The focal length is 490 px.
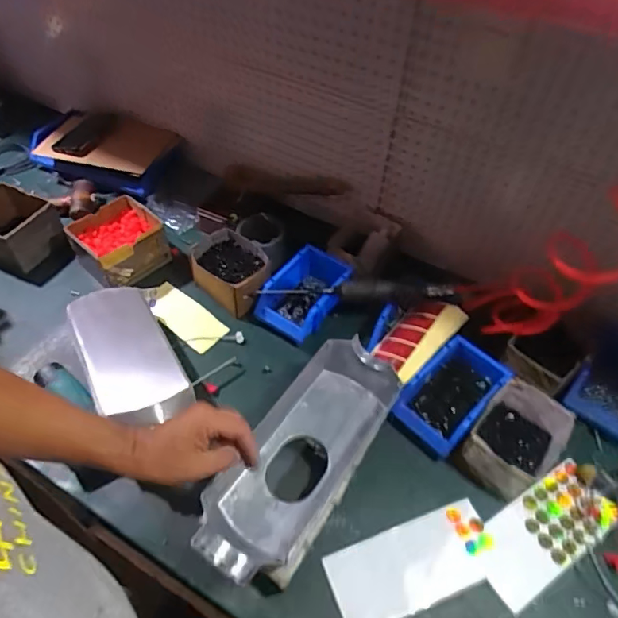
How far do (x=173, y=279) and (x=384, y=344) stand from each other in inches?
18.35

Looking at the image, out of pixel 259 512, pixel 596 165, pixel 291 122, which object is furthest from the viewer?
pixel 291 122

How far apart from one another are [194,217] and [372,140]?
0.447 m

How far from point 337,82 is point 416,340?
18.97 inches

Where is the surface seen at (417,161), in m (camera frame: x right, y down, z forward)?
(0.203, -0.276, 0.921)

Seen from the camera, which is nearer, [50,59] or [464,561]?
[464,561]

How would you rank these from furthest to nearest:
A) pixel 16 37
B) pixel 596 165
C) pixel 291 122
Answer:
pixel 16 37 → pixel 291 122 → pixel 596 165

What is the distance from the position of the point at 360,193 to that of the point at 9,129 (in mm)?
988

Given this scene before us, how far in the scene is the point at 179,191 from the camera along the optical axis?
1228mm

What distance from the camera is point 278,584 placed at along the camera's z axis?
24.64 inches

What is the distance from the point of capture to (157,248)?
39.97 inches

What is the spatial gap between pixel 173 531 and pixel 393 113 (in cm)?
78.1

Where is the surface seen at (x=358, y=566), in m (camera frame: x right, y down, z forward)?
(0.070, 0.361, 0.689)

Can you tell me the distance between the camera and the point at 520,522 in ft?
2.400

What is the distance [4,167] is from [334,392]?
1.076m

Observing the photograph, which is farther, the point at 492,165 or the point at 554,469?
the point at 492,165

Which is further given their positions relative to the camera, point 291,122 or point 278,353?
point 291,122

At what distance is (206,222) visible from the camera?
44.16 inches

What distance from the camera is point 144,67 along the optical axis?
47.28 inches

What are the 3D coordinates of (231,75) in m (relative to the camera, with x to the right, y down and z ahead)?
(-0.162, -0.489, 1.032)

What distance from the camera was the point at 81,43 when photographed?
1288mm

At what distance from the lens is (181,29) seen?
1.038 meters

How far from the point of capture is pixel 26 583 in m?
0.249
